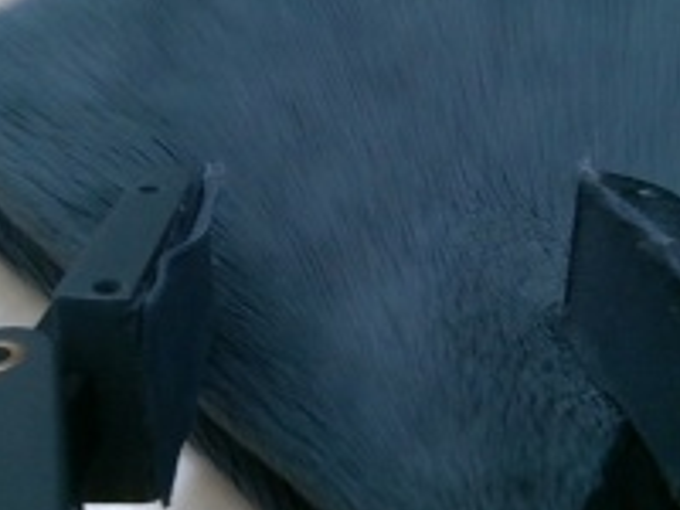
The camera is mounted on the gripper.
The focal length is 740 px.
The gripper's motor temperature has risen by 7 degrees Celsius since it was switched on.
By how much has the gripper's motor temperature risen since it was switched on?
It has risen by 7 degrees Celsius.
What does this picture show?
Two dark gripper fingers are held open over a dark blue, furry-looking piece of material lying on a pale surface.
Distance of the point at pixel column 484, row 147 relative to the point at column 532, row 15? No need to be exact.
0.05 m
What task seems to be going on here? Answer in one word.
Grasping
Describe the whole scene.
A dark blue, furry-looking material fills most of the view, with a pale surface showing at the lower left. Two dark gripper fingers reach in from the left and right sides with an open gap between them. The image is somewhat blurry and has a bluish tint.
